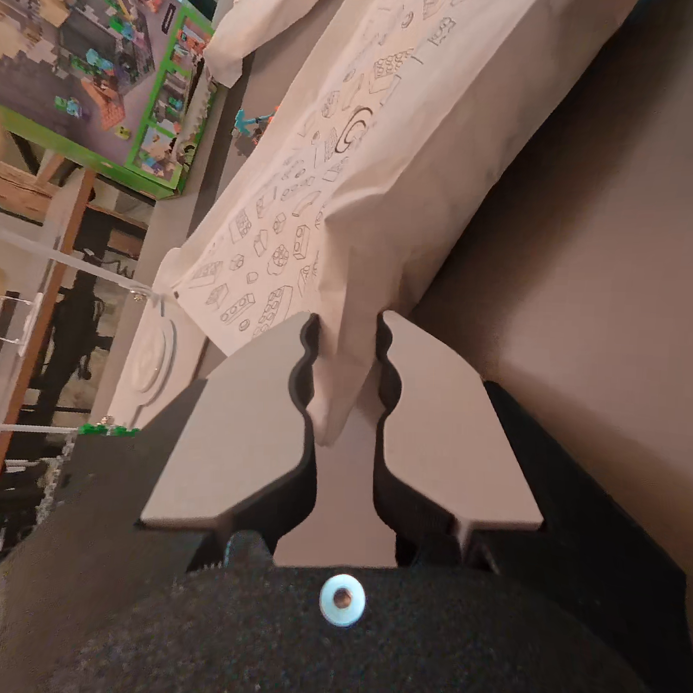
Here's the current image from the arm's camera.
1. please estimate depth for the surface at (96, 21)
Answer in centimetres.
36.2
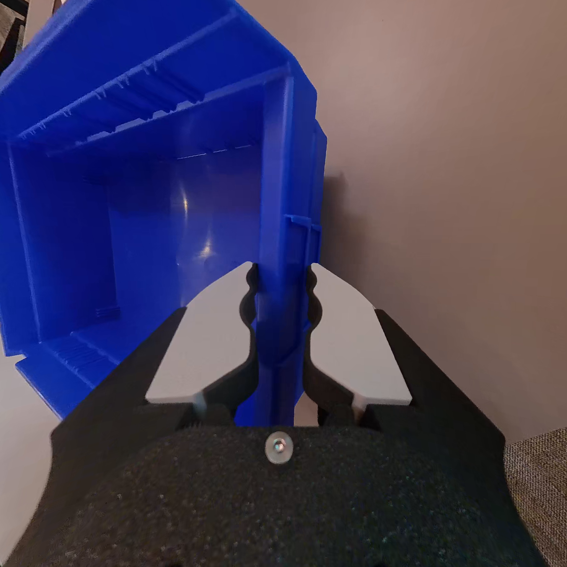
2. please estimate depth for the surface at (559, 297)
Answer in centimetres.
14.8
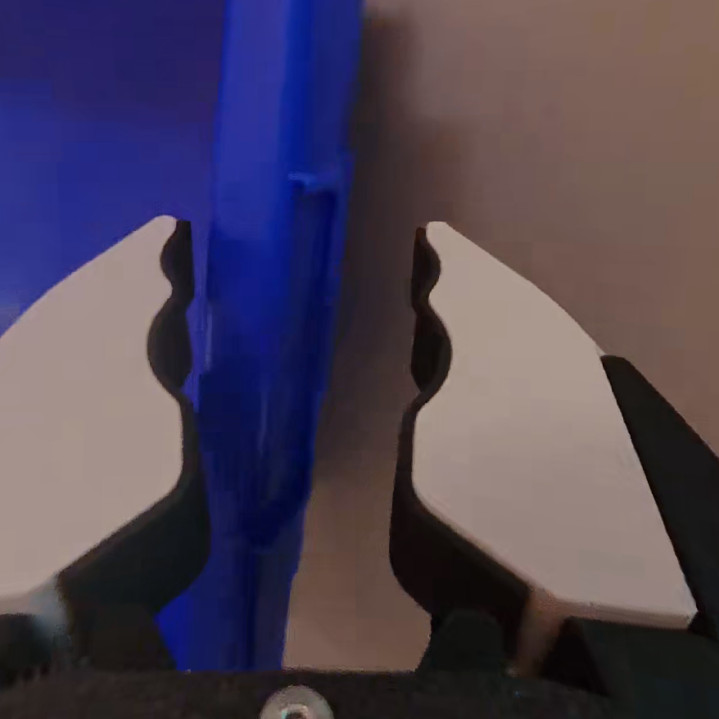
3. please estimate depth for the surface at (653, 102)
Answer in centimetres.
18.6
